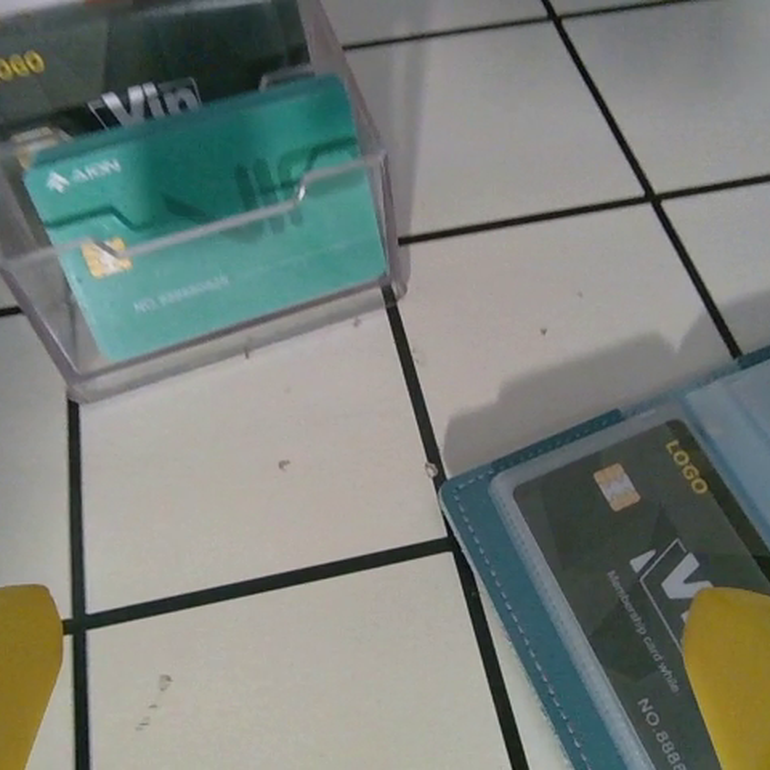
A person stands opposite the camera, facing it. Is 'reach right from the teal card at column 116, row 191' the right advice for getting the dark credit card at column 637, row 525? No.
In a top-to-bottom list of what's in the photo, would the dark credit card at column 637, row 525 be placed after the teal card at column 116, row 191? Yes.
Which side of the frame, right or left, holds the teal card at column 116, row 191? Left.
